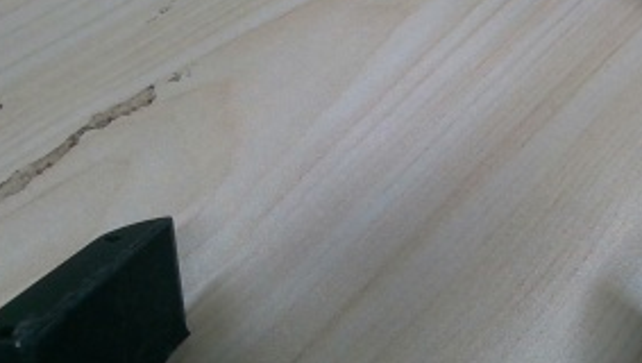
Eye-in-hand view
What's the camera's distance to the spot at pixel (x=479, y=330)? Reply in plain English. Around 9.3 cm.
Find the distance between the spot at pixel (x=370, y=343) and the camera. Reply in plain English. That's 9.5 cm.
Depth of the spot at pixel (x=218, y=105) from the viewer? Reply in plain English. The spot at pixel (x=218, y=105) sits about 12.7 cm away.
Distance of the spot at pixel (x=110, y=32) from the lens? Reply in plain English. It's roughly 14.3 cm from the lens.
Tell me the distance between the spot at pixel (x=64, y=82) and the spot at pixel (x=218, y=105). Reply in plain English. They're about 4.1 cm apart.
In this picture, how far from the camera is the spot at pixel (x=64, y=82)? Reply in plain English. The spot at pixel (x=64, y=82) sits about 13.5 cm away.
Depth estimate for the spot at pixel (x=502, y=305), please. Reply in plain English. Around 9.5 cm.
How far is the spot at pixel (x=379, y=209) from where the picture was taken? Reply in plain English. Maybe 10.8 cm.
